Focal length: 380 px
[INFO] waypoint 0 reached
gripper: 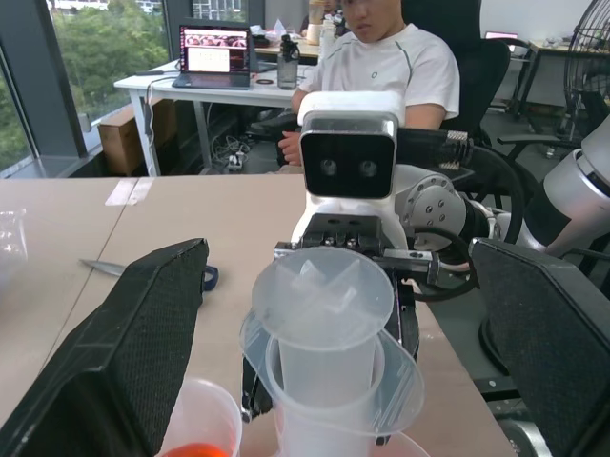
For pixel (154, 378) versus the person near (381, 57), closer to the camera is pixel (154, 378).
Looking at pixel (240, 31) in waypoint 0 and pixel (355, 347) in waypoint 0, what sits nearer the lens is pixel (355, 347) in waypoint 0.
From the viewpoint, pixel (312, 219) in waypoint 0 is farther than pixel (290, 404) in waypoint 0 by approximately 0.071 metres.
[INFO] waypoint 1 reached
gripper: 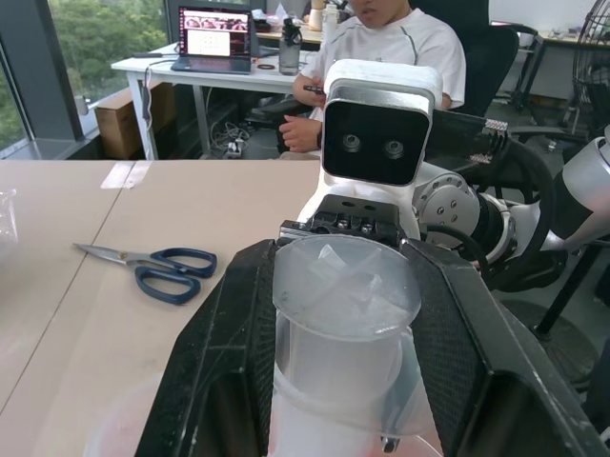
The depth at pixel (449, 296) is 0.070 metres.
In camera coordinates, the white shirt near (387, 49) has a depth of 1.015 metres.
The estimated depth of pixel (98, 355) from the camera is 0.315 metres.
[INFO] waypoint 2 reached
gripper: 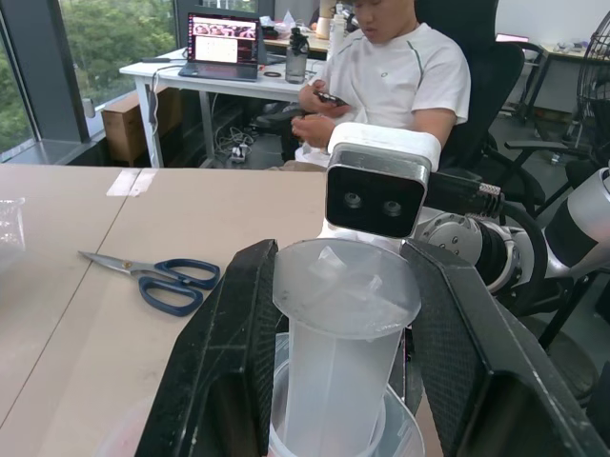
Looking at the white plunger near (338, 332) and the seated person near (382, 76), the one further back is the seated person.
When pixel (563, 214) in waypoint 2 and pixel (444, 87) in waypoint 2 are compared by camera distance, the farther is pixel (444, 87) in waypoint 2.
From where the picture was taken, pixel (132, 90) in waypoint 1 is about 1.426 metres away.
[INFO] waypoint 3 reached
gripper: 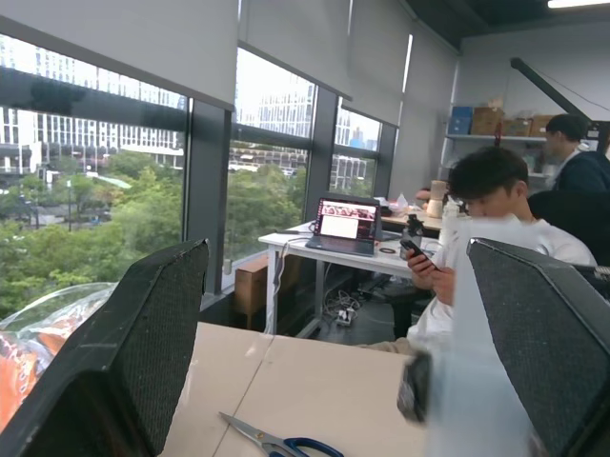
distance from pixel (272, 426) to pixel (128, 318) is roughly 0.468 metres
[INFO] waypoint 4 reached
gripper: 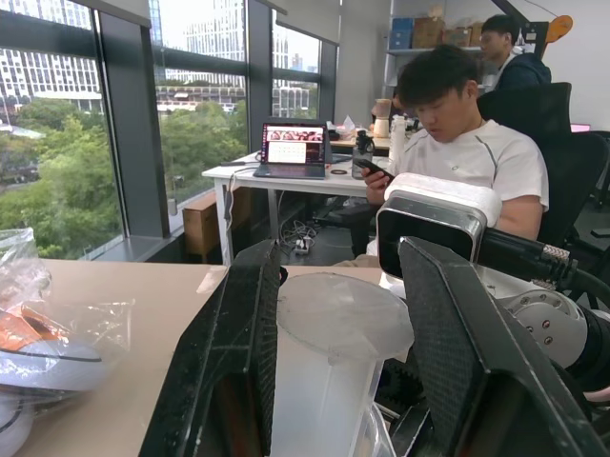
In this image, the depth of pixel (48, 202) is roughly 1.221 metres.
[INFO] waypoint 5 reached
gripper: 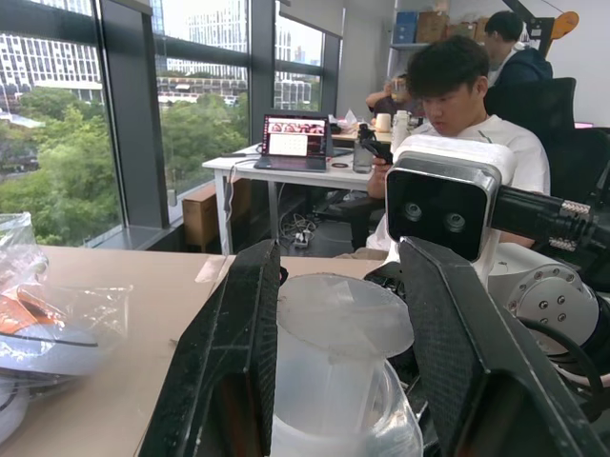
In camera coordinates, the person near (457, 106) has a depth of 0.966 metres.
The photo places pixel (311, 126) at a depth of 1.671 metres.
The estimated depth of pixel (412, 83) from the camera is 0.954 metres.
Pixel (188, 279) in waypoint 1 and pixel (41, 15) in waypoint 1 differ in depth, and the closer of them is pixel (188, 279) in waypoint 1.
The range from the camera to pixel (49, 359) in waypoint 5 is 0.314 metres.
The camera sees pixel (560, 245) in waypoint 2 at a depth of 0.300 metres.
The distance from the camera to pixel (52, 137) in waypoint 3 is 1.090 metres.
